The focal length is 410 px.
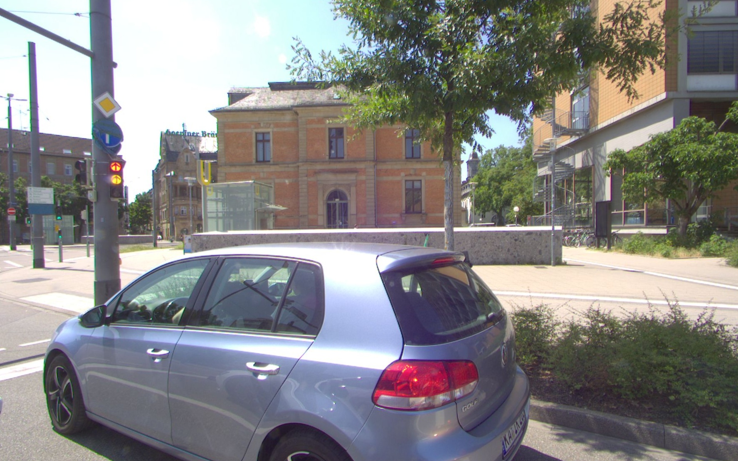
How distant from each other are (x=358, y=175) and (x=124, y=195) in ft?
79.6

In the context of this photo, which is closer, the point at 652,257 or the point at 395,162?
the point at 652,257

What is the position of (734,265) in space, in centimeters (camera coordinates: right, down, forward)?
(1185, 110, 1340)

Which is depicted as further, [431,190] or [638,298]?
[431,190]

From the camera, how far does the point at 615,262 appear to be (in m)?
16.4

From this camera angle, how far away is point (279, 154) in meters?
33.7

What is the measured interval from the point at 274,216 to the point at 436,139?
96.2ft

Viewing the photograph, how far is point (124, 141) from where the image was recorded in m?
9.25

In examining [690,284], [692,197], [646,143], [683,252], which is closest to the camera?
[690,284]

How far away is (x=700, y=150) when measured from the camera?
676 inches

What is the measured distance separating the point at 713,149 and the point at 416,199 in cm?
2360

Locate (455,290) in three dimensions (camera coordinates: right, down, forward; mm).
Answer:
(593, 396, 2792)

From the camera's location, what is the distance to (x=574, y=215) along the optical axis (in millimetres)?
28832

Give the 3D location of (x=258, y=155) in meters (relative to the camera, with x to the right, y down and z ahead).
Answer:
(-9.27, -6.03, 34.09)

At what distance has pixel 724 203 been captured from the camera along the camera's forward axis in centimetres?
2197

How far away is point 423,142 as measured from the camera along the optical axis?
188 inches

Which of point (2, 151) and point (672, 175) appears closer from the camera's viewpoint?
point (672, 175)

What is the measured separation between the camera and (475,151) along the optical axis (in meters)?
5.43

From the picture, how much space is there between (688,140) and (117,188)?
22.6 m

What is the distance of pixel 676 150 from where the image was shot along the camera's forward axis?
18.0 metres

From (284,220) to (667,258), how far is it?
25.6 metres

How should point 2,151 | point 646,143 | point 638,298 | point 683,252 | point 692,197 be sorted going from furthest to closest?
point 2,151
point 646,143
point 692,197
point 683,252
point 638,298

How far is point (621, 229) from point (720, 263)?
1173 centimetres
